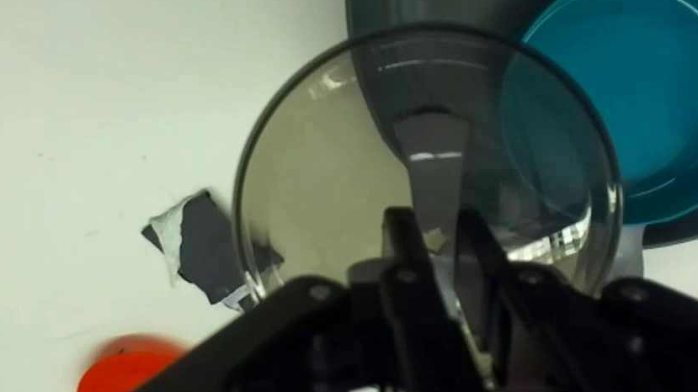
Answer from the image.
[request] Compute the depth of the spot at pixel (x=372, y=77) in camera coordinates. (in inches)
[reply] Approximately 6.7 inches.
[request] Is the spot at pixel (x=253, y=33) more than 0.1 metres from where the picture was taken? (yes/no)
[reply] Yes.
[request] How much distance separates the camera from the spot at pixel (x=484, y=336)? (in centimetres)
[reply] Approximately 14.1 centimetres.
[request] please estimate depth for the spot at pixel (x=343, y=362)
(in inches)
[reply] Approximately 4.8 inches.
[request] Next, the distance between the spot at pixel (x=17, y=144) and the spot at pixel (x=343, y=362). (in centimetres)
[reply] Approximately 29.3 centimetres.
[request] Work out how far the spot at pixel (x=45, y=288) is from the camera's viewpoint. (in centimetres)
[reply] Approximately 38.4 centimetres.
